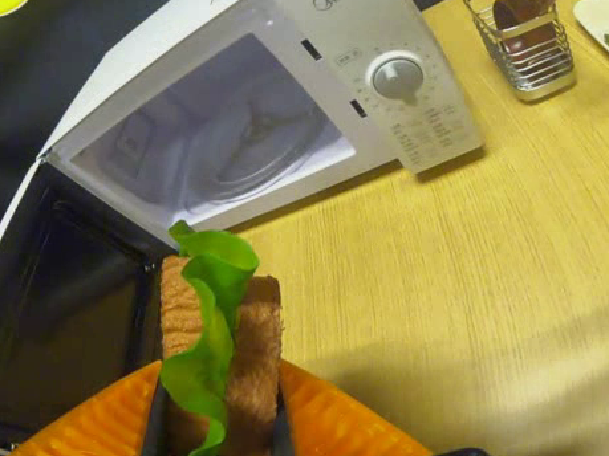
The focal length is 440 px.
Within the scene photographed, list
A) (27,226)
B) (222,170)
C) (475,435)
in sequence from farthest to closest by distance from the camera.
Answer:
(222,170) > (27,226) > (475,435)

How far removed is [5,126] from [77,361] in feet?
2.252

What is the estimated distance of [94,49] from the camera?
0.607 meters

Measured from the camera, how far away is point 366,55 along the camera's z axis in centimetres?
29.4

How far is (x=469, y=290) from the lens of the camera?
30.4cm

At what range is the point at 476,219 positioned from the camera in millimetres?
335

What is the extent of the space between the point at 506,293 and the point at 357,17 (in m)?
0.245

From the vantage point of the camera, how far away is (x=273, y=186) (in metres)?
0.440

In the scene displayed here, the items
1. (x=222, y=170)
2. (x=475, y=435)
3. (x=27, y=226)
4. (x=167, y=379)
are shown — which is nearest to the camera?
(x=167, y=379)

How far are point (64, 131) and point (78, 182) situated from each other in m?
0.074

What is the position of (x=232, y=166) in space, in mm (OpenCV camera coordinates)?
(-86, -85, 505)

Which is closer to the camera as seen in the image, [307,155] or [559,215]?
[559,215]

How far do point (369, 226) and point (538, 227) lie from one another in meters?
0.156

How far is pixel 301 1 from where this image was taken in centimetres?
25.4

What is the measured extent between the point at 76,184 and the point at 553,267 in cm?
46.3

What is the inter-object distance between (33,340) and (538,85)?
520 mm

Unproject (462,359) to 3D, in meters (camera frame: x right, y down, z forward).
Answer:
(0.115, 0.106, 0.276)

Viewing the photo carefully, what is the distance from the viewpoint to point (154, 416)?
10.2 cm

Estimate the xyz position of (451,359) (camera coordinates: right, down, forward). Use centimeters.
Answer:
(10.8, 10.6, 28.0)

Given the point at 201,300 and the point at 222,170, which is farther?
the point at 222,170

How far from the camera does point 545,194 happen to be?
1.010 ft

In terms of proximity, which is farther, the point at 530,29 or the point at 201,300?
the point at 530,29

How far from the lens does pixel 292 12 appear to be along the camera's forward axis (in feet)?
0.853
